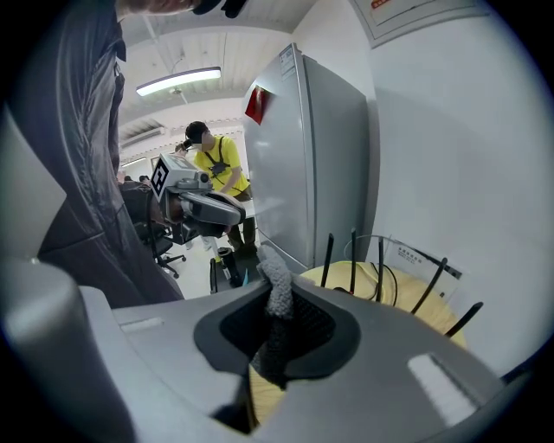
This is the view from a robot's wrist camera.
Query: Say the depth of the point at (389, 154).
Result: 14.8 inches
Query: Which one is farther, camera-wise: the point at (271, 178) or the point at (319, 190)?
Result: the point at (271, 178)
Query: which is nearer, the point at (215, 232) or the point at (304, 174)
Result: the point at (215, 232)
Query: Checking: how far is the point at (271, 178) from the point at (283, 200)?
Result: 5.0 inches
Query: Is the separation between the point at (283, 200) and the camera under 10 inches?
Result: no
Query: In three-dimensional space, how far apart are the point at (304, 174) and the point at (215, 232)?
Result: 12.5 inches
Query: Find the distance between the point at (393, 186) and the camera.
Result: 15.6 inches
